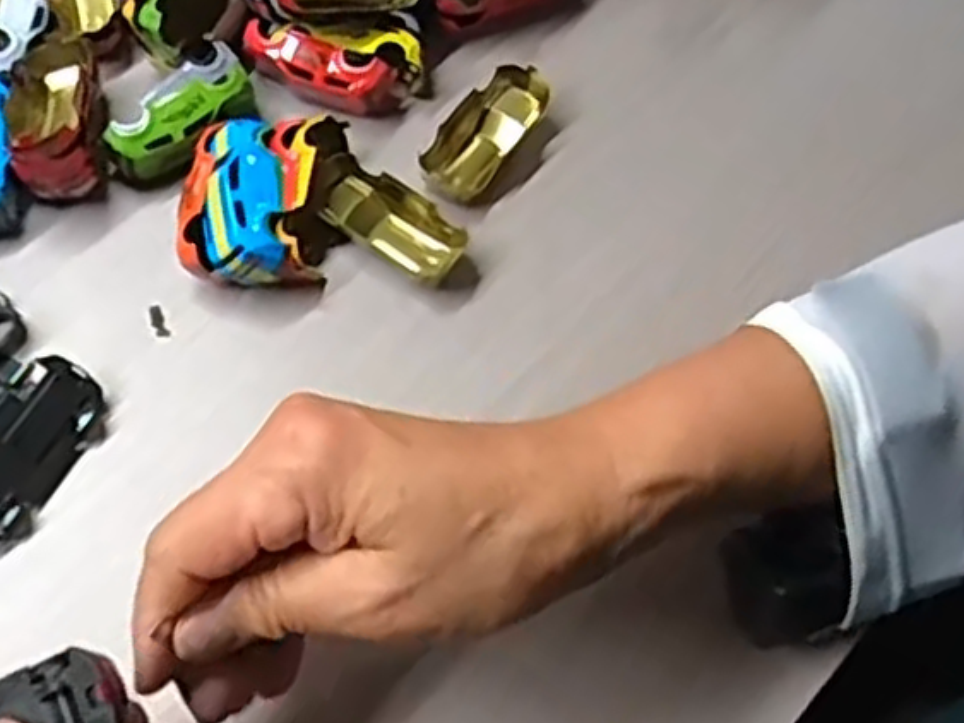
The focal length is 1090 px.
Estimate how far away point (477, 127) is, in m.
0.438
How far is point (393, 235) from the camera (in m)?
0.416
